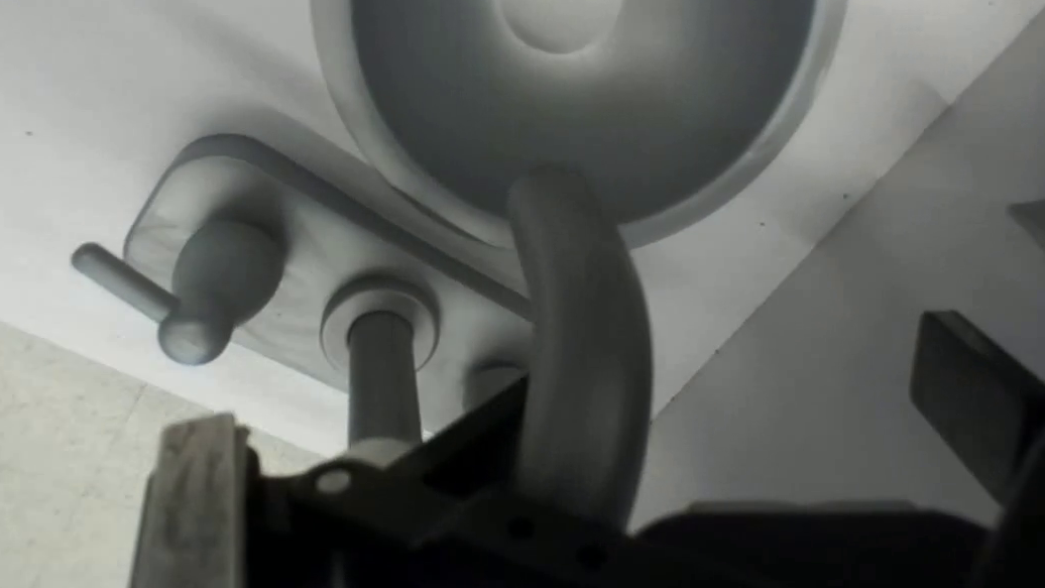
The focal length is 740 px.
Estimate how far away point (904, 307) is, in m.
0.233
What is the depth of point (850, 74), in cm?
26.0
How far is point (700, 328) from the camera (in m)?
0.300
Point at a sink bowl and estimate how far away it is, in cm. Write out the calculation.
Location: (596, 36)
Edge pixels: (324, 74), (821, 74)
Apparent size = 821 - 324 = 497 px
Physical size ≈ 15.9 cm
Distance = focal length * physical size / apparent size = 740 * 15.9 / 497 = 23.7 cm
